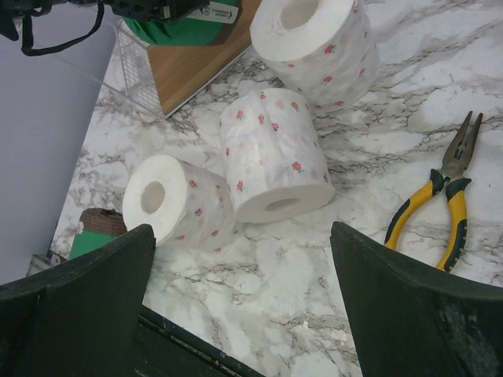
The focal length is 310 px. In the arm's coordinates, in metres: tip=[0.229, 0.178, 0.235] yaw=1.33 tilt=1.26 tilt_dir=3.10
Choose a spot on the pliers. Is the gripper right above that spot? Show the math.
Pliers: at (457, 160)
Spot straight below the gripper: (360, 264)
Error right in the image ≈ 0.105 m
Error up in the image ≈ 0.088 m
Image right, in the arm's axes = (cos(yaw), sin(yaw)) = (cos(1.33), sin(1.33)) = (0.238, 0.971)
Image up, in the arm's axes = (-sin(yaw), cos(yaw)) = (-0.971, 0.238)
Move = error right × image right + error up × image up = 0.105 × (0.238, 0.971) + 0.088 × (-0.971, 0.238) = (-0.060, 0.123) m
Goal = tip + move = (0.229, 0.178) + (-0.060, 0.123) = (0.169, 0.301) m
Length of the move = √((-0.060)² + 0.123²) = 0.137 m
Lined up (within 0.02 m)? 0.137 ≥ 0.02, so no
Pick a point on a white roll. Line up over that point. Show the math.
White roll: at (277, 172)
Spot straight below the gripper: (360, 264)
Error right in the image ≈ -0.039 m
Error up in the image ≈ 0.078 m
Image right, in the arm's axes = (cos(yaw), sin(yaw)) = (cos(1.33), sin(1.33)) = (0.238, 0.971)
Image up, in the arm's axes = (-sin(yaw), cos(yaw)) = (-0.971, 0.238)
Move = error right × image right + error up × image up = -0.039 × (0.238, 0.971) + 0.078 × (-0.971, 0.238) = (-0.085, -0.019) m
Goal = tip + move = (0.229, 0.178) + (-0.085, -0.019) = (0.144, 0.159) m
Length of the move = √((-0.085)² + (-0.019)²) = 0.087 m
Lined up already (within 0.02 m)? 0.087 ≥ 0.02, so no
